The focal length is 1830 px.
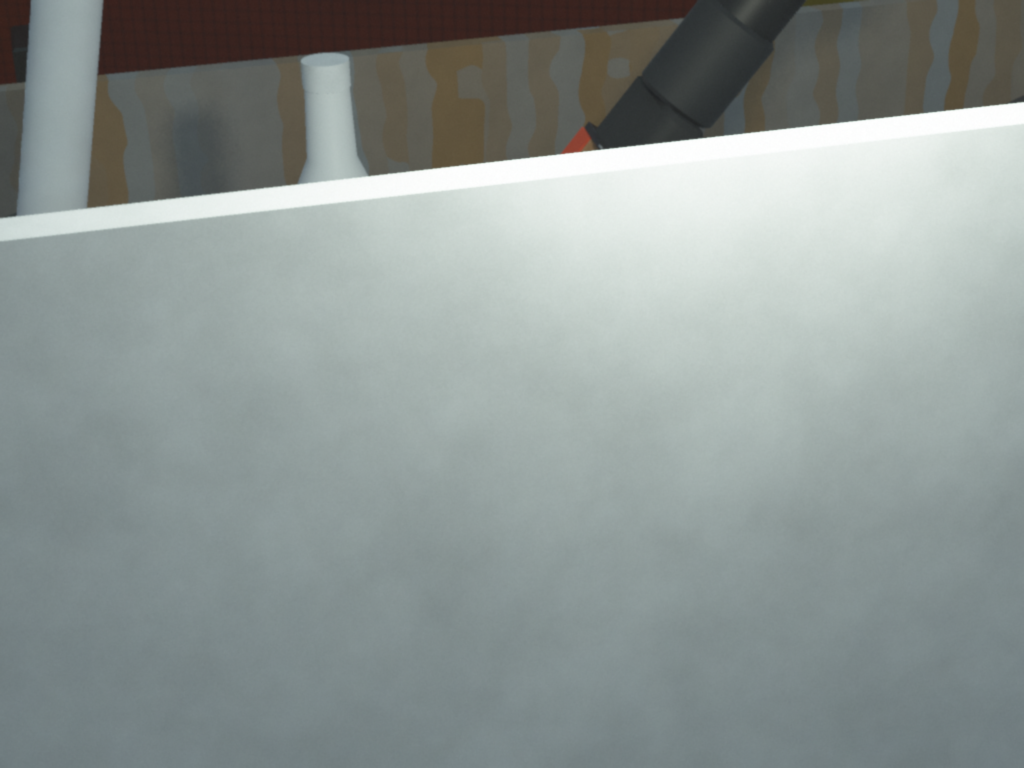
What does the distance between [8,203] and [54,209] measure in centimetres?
28.5

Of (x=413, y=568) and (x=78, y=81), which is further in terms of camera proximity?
(x=78, y=81)

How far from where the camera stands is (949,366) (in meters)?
0.668

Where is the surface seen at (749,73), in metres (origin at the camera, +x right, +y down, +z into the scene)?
(0.155, -0.203, 1.199)

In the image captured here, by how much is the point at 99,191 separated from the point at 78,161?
283 millimetres

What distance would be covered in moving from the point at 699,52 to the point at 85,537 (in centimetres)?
68.9

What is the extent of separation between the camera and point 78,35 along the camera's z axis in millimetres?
1320

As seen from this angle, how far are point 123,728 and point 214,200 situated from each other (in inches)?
7.59

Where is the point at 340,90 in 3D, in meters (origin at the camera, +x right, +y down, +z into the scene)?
(-0.106, -0.182, 1.139)

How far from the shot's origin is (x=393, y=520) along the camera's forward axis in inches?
24.99

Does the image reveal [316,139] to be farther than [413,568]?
Yes

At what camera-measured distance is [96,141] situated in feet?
5.278

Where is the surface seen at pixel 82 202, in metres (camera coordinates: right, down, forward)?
(-0.319, -0.135, 1.364)

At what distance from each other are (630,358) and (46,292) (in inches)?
7.74

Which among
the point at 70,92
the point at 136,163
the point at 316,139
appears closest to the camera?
the point at 316,139

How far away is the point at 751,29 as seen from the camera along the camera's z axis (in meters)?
1.181

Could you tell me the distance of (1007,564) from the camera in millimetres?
715

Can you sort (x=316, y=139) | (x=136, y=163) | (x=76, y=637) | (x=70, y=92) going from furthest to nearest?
(x=136, y=163)
(x=70, y=92)
(x=316, y=139)
(x=76, y=637)

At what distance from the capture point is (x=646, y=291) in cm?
62.2

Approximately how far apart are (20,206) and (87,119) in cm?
8.2

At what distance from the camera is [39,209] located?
53.08 inches

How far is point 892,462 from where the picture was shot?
679mm

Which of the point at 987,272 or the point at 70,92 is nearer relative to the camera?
the point at 987,272
